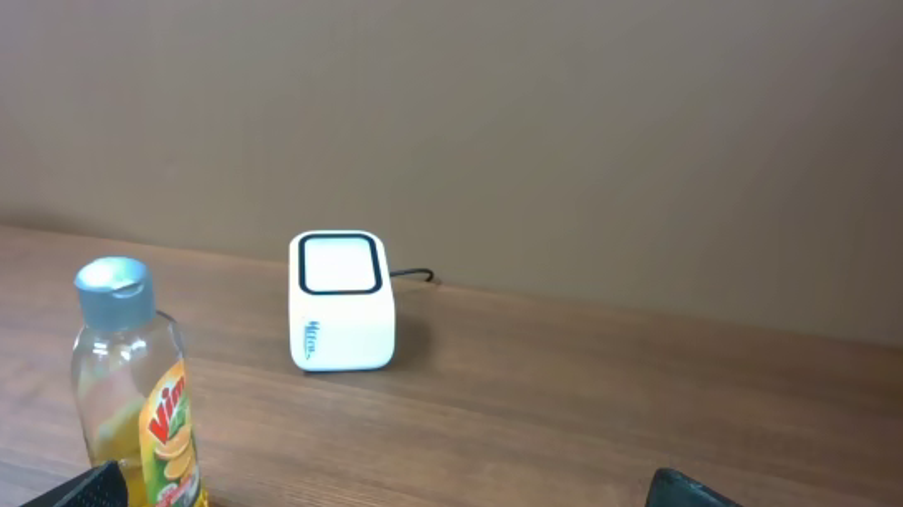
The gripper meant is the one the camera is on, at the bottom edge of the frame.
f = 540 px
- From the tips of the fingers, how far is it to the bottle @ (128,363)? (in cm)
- Around 18.9 centimetres
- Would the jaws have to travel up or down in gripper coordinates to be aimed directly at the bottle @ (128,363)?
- Down
